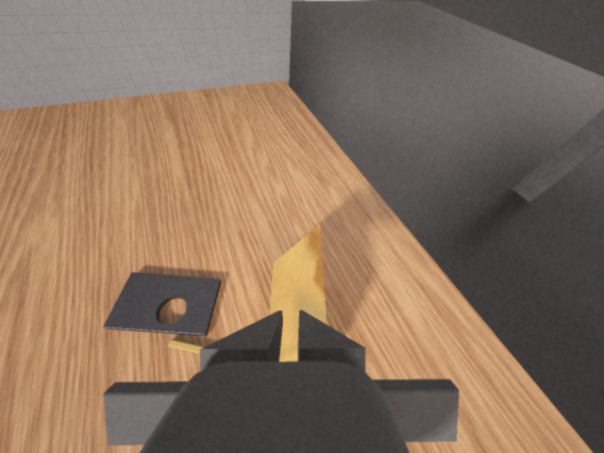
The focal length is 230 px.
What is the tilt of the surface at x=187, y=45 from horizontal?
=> 90 degrees.
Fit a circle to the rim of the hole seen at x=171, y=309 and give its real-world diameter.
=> 1.1 in.
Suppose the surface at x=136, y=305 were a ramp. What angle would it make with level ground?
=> 0 degrees.
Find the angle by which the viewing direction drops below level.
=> 54 degrees.
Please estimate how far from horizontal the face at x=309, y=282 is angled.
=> 62 degrees.
